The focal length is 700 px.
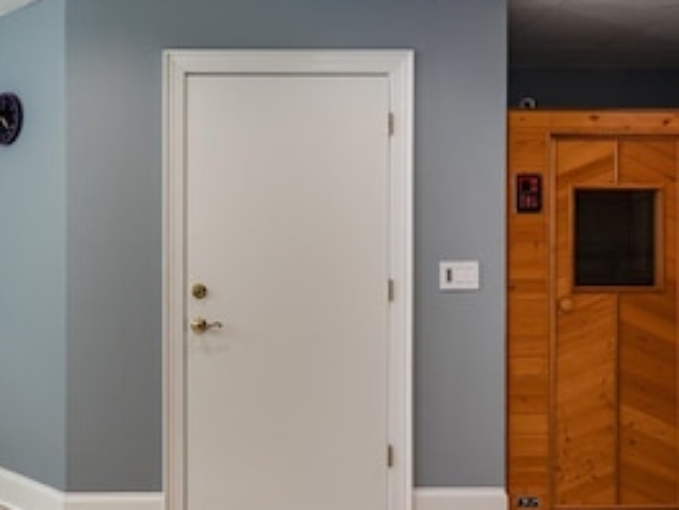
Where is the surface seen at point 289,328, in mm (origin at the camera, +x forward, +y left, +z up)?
(3271, 252, -337)

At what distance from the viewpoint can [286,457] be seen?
3268mm

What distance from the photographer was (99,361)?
304 centimetres

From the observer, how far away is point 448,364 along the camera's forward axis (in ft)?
11.4

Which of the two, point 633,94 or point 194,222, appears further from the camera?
point 633,94

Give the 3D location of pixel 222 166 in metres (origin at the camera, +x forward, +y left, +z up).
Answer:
(3.20, 0.55, 0.41)

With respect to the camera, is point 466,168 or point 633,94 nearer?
point 466,168

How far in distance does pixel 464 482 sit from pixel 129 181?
81.8 inches

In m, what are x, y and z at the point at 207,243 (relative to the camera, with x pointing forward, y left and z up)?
(3.18, 0.62, 0.05)

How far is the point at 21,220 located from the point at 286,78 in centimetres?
142

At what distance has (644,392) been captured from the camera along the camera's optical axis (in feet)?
12.3

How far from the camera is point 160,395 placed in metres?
3.10

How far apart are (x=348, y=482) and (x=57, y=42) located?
243 centimetres

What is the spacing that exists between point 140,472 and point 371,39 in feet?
7.38

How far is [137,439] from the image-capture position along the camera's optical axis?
3.08 m

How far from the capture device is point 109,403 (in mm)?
3048

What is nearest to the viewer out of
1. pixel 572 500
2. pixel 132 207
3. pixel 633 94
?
pixel 132 207

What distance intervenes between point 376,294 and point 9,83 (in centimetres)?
206

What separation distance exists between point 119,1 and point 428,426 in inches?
94.7

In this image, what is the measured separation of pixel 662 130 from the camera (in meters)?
3.78

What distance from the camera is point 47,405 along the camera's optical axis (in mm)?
3069

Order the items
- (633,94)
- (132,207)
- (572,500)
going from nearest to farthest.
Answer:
1. (132,207)
2. (572,500)
3. (633,94)

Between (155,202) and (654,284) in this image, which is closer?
(155,202)
